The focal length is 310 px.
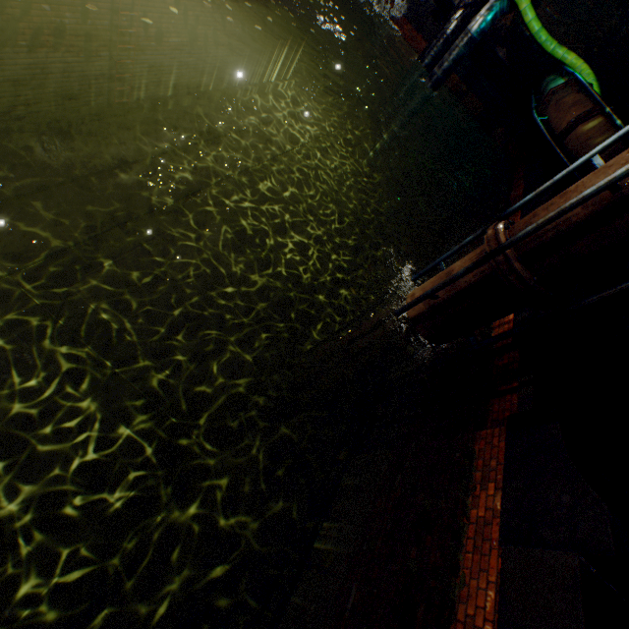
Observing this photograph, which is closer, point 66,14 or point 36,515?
point 36,515

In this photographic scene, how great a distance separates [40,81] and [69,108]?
0.85 m

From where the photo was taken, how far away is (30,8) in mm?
5219

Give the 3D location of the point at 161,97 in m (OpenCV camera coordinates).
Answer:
(-4.24, -6.02, 8.73)

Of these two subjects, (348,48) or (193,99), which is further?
(348,48)

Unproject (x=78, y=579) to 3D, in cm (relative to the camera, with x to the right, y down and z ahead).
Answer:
(-348, 390, 463)

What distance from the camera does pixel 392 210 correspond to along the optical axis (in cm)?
1504

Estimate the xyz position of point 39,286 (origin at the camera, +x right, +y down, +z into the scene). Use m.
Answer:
(-5.26, -0.54, 6.02)

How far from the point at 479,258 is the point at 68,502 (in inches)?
280

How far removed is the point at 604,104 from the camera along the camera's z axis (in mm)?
7121

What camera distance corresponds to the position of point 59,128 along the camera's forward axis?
22.7 feet

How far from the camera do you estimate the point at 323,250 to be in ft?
37.0

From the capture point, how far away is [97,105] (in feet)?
24.5

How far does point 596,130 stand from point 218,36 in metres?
9.95

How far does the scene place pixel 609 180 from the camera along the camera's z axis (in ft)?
9.32

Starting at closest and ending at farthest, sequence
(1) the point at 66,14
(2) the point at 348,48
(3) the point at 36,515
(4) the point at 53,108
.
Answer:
(3) the point at 36,515
(1) the point at 66,14
(4) the point at 53,108
(2) the point at 348,48

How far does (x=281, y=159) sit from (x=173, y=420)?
1007 cm

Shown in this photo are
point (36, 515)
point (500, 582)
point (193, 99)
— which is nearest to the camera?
point (500, 582)

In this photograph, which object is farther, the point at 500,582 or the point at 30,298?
the point at 30,298

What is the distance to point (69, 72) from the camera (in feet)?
21.0

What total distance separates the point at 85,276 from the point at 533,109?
12553mm

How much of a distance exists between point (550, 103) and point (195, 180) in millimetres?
10077

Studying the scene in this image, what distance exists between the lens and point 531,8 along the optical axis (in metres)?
11.6
